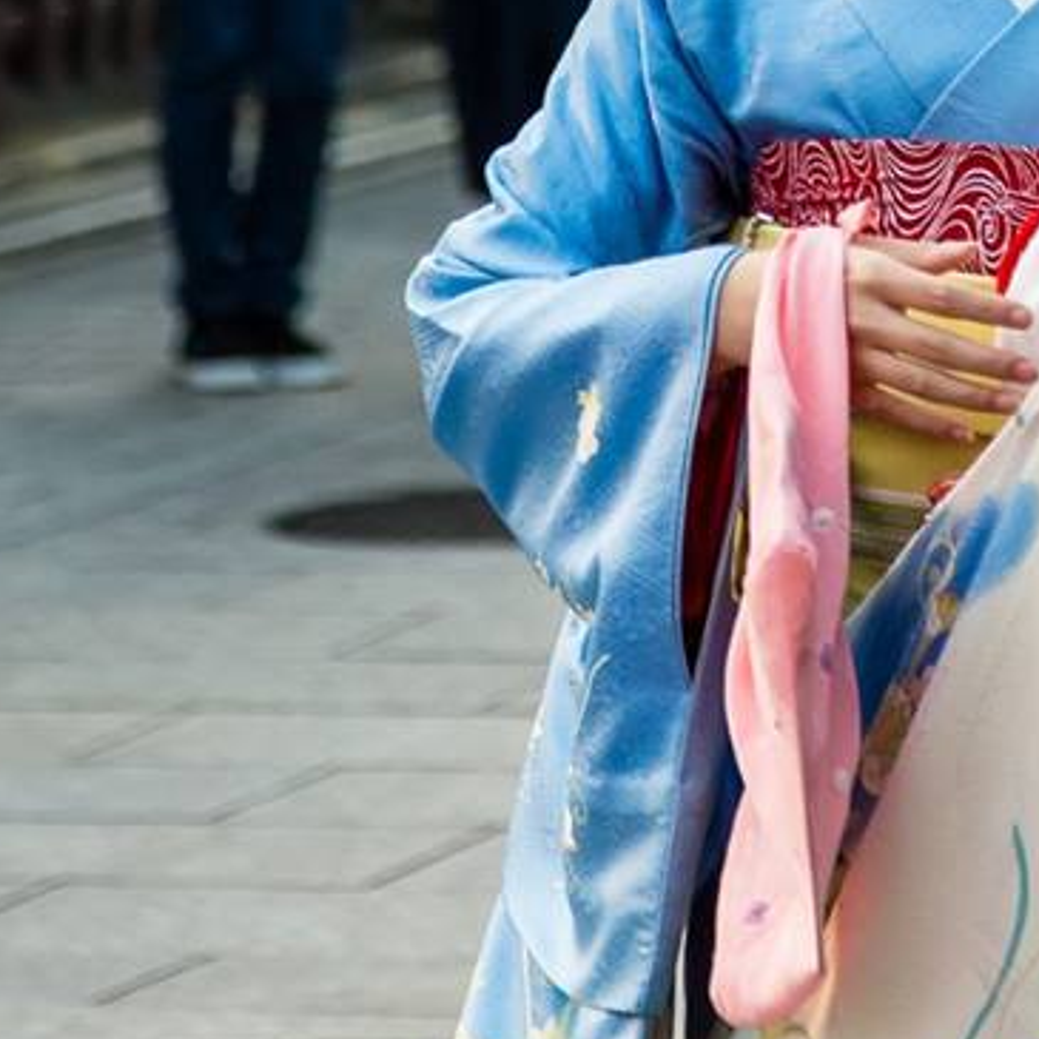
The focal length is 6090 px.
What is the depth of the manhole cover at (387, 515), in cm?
915.6
